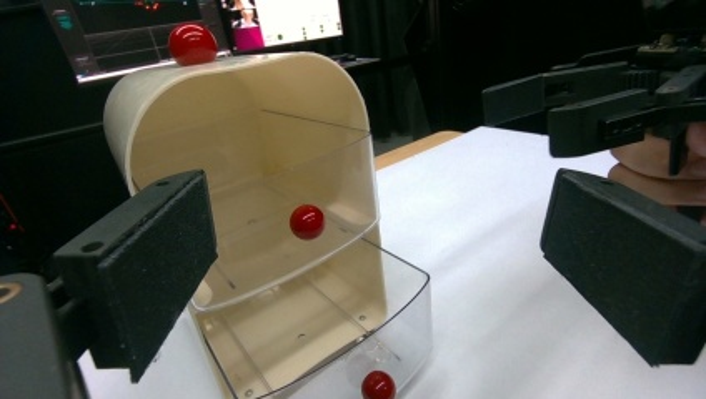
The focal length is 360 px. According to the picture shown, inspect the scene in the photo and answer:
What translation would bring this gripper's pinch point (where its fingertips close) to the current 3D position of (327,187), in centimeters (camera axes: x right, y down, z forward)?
(-2.4, -0.9, 8.4)

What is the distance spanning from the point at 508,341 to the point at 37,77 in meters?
2.014

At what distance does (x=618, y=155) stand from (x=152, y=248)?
0.261 meters

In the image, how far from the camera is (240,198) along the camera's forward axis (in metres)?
0.165

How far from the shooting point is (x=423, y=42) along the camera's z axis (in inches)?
64.54

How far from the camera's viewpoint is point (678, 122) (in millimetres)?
160

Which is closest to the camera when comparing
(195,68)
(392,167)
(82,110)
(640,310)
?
(640,310)

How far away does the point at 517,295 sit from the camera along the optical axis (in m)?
0.304

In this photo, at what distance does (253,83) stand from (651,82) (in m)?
0.271

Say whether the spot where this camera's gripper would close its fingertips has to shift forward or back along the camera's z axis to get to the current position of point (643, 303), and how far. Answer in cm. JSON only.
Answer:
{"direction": "back", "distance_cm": 4.3}

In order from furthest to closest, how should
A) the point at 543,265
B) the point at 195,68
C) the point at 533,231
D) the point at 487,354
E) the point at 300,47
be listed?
the point at 300,47 > the point at 533,231 > the point at 543,265 > the point at 487,354 > the point at 195,68

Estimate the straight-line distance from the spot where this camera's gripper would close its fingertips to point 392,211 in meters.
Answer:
0.359

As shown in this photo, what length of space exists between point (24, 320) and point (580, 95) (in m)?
0.263

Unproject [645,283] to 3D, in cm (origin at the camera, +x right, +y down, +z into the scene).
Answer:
(5.5, 1.6, 6.8)

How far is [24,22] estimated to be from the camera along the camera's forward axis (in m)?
1.443

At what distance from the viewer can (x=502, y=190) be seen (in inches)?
18.84

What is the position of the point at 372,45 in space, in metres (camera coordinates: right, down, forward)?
(0.136, -1.087, 2.541)

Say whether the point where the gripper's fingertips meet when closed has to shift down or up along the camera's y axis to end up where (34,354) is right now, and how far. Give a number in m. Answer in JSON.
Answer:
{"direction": "down", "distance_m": 0.017}

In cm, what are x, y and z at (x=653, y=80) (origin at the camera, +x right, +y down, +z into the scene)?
(16.4, -6.5, 19.6)

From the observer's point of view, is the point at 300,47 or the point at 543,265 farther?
the point at 300,47

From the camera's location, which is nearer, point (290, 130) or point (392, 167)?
point (290, 130)

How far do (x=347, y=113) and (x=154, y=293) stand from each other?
0.572ft

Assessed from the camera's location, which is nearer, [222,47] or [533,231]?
[533,231]

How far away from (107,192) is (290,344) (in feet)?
6.078

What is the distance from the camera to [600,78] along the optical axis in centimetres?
21.3

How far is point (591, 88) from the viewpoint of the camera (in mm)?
216

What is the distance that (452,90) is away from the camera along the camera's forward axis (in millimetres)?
1580
